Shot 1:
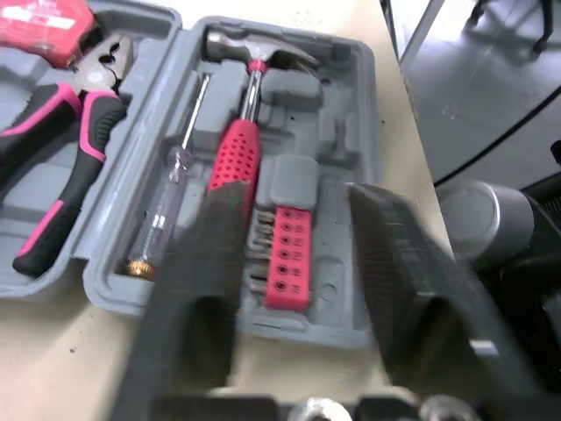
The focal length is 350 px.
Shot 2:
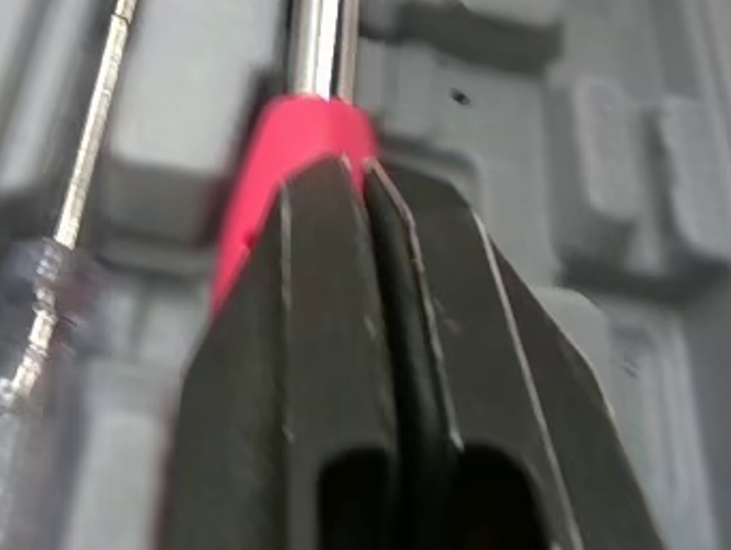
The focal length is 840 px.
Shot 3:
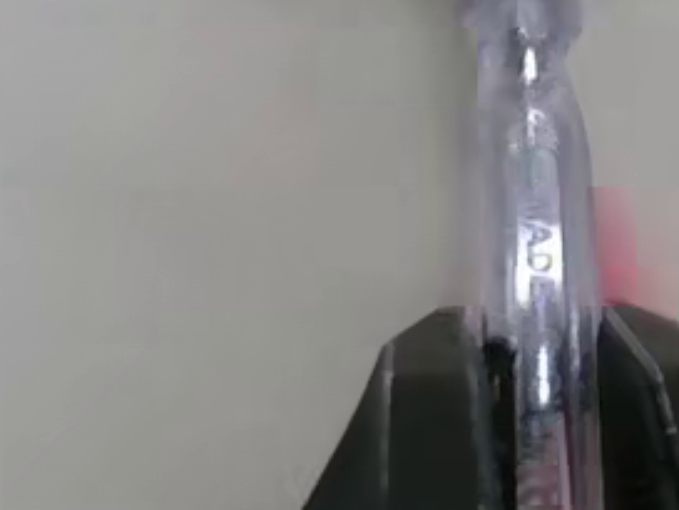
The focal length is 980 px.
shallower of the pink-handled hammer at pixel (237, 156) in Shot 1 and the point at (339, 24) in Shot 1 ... The pink-handled hammer at pixel (237, 156) in Shot 1
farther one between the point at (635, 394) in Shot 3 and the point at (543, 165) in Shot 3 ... The point at (543, 165) in Shot 3
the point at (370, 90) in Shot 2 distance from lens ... 4.9 inches
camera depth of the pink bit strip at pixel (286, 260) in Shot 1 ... 5.6 inches
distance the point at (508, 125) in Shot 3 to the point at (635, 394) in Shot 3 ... 1.8 inches
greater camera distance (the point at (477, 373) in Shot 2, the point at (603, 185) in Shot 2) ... The point at (603, 185) in Shot 2
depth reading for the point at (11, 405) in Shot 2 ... 3.5 inches
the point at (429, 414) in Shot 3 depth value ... 2.8 inches
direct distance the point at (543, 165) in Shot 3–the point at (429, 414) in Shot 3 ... 1.8 inches
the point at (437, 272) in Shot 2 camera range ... 2.7 inches
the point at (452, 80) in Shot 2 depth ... 5.1 inches
